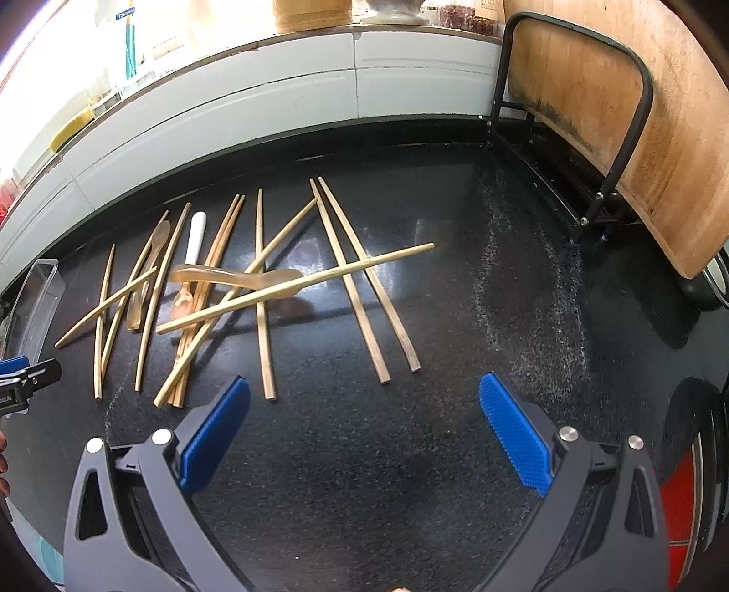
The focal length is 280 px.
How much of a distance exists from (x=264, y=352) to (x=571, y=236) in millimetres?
367

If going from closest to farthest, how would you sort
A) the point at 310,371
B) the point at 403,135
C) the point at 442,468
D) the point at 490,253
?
the point at 442,468
the point at 310,371
the point at 490,253
the point at 403,135

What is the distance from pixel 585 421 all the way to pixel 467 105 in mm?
461

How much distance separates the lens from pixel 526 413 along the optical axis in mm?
78

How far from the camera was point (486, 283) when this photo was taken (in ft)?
0.811

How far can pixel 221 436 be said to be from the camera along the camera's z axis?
0.079 m

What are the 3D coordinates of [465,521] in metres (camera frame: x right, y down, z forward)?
(0.072, 0.160, 0.143)

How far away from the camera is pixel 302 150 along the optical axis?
0.359 metres

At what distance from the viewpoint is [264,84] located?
27.3 centimetres

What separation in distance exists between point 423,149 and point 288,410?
38.8cm

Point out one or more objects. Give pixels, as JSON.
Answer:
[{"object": "black wire rack", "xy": [638, 113]}]

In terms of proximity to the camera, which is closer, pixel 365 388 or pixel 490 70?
pixel 365 388

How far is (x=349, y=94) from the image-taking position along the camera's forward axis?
0.317 m

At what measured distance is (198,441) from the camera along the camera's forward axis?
66mm

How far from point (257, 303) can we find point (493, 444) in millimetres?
229

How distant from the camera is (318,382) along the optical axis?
0.204 meters

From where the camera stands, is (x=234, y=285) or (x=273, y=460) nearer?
(x=273, y=460)

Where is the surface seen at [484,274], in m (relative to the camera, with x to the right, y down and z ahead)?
(0.115, -0.022, 0.253)
